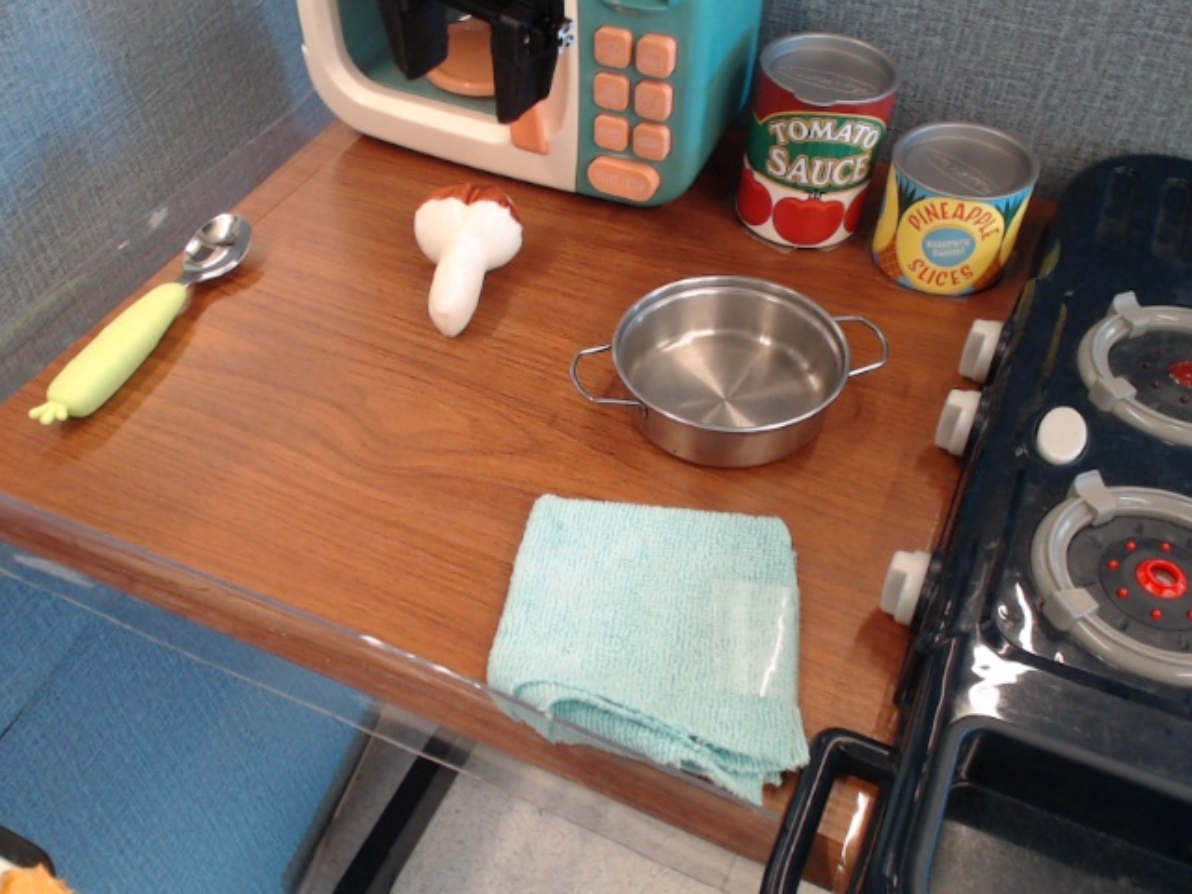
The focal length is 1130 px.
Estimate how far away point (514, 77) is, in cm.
44.9
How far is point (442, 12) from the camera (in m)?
0.489
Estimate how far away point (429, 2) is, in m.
0.481
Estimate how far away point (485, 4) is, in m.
0.447
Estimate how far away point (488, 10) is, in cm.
44.8
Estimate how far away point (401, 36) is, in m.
0.477
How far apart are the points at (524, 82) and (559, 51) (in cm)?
2.0
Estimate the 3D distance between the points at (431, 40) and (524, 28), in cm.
7.6
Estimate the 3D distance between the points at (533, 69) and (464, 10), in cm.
3.6
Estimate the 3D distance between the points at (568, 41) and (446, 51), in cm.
8.5
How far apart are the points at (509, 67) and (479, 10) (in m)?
0.027
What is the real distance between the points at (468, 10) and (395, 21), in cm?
3.6
